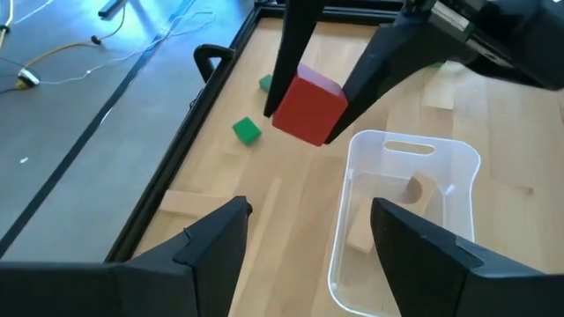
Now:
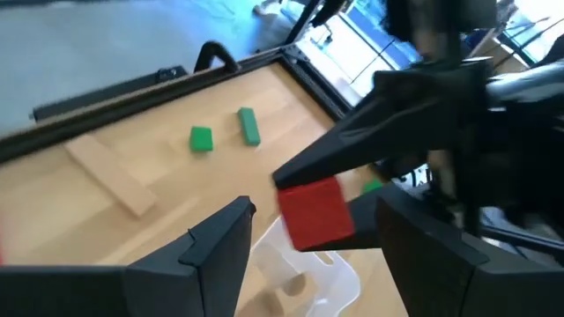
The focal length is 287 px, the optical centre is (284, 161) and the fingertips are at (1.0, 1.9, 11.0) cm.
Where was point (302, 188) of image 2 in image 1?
[284, 98]
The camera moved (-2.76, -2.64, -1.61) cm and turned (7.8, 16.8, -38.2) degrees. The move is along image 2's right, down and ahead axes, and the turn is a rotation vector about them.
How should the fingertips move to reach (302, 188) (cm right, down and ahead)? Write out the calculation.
Match in image 1: (284, 98)
Lens distortion: small
Without the rotation = (284, 98) rotated by (-7.8, -16.8, 38.2) degrees = (232, 121)
Parallax in x = 232 - 302 = -70 px
Pixels from centre = 232 - 284 = -52 px
Depth = (focal length × move right - pixels from centre × move ahead) / parallax = (287 × (-2.76) - (-52) × (-1.61)) / (-70) = (-792.12 - 83.72) / (-70) = -875.84 / (-70) = 12.5 cm
Right of the camera = (x - centre x) × depth / focal length = (302 - 284) × 12.5 / 287 = 0.8 cm
Down from the camera = (y - centre y) × depth / focal length = (188 - 161) × 12.5 / 287 = 1.2 cm
Offset = (right, down, depth) - fingertips = (0.8, 1.2, 12.5) - (1.0, 1.9, 11.0) = (-0.2, -0.7, 1.5) cm
Is that point where the fingertips would close? no
